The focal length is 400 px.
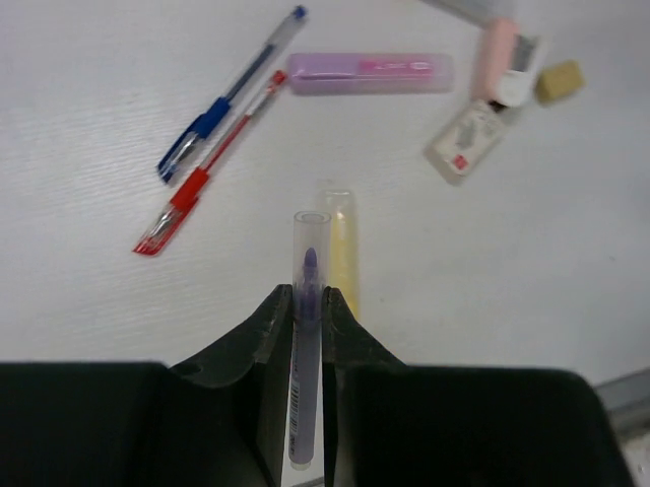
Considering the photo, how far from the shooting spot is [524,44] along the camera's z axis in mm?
276

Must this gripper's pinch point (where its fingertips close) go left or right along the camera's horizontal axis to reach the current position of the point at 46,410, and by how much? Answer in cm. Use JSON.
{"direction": "left", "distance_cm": 1.7}

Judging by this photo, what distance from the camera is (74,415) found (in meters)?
0.031

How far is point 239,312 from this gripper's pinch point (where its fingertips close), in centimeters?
12.0

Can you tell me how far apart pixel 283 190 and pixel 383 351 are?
0.627 feet

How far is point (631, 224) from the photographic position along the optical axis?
314mm

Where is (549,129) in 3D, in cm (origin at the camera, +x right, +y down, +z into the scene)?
(17.6, -9.3, 30.2)

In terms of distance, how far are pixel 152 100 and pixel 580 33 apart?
32.5 cm

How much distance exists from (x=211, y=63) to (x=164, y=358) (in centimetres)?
19.2

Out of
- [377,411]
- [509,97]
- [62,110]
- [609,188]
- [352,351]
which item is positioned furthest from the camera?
[609,188]

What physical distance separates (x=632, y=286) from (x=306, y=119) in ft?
0.942

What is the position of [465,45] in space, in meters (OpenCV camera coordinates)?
(0.107, -0.151, 0.290)

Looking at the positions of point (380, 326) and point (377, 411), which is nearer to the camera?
point (377, 411)

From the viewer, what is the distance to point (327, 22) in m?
0.272

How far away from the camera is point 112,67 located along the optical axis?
0.246m

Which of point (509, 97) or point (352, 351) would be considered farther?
point (509, 97)

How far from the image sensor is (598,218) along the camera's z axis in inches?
12.13

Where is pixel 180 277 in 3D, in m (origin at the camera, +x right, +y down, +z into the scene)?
(-0.089, 0.018, 0.251)

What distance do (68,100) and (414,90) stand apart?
8.94 inches

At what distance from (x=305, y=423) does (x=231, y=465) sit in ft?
0.319

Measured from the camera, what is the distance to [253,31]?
26.2cm

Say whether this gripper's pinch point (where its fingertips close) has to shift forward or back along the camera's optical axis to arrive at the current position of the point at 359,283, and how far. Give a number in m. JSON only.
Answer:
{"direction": "forward", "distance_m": 0.122}

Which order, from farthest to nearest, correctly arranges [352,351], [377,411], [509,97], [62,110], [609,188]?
[609,188], [509,97], [62,110], [352,351], [377,411]

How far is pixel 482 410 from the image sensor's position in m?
0.032

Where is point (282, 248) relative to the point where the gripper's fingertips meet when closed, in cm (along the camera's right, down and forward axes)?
(-2.0, -1.8, 11.3)

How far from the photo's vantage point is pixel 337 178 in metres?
0.271

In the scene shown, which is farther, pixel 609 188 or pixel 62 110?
pixel 609 188
